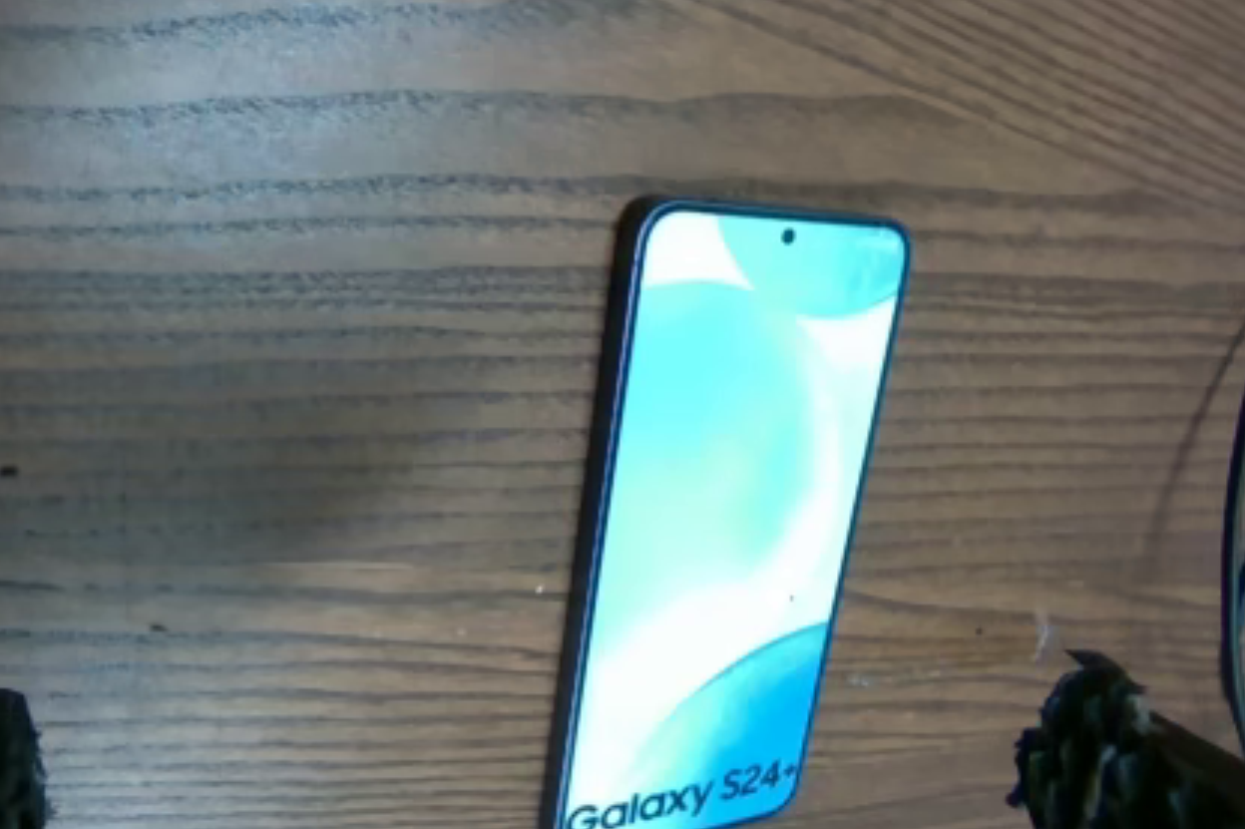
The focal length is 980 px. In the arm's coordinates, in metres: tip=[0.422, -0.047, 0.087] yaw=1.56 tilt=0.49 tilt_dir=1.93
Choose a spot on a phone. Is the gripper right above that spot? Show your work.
Phone: pixel (758, 288)
Where the gripper would land: (271, 450)
Error right in the image ≈ 0.101 m
Error up in the image ≈ 0.024 m
Image right, in the arm's axes = (cos(yaw), sin(yaw)) = (cos(1.56), sin(1.56)) = (0.011, 1.000)
Image up, in the arm's axes = (-sin(yaw), cos(yaw)) = (-1.000, 0.011)
Move = error right × image right + error up × image up = 0.101 × (0.011, 1.000) + 0.024 × (-1.000, 0.011) = (-0.023, 0.101) m
Target = tip + move = (0.422, -0.047) + (-0.023, 0.101) = (0.399, 0.054) m
Distance to move = √((-0.023)² + 0.101²) = 0.104 m
Lined up (within 0.02 m)? 0.104 ≥ 0.02, so no
